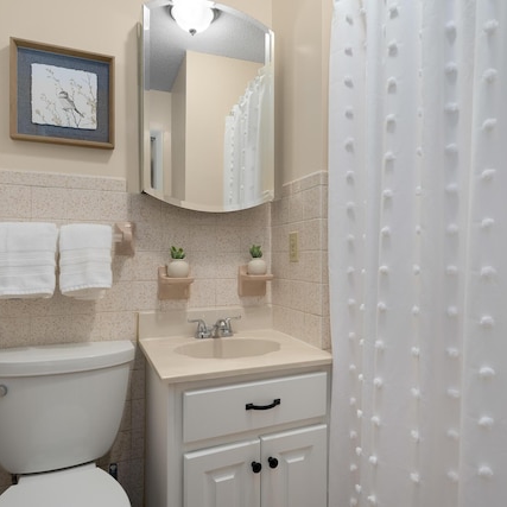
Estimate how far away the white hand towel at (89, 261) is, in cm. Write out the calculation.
Opposite edges: (86, 223), (86, 300)
True size ≈ 26.6 cm
Size in the image = 300 - 223 = 77 px
Focal length ≈ 350 px
Distance from the camera = focal length * true size / size in the image = 350 * 26.6 / 77 = 120.9 cm
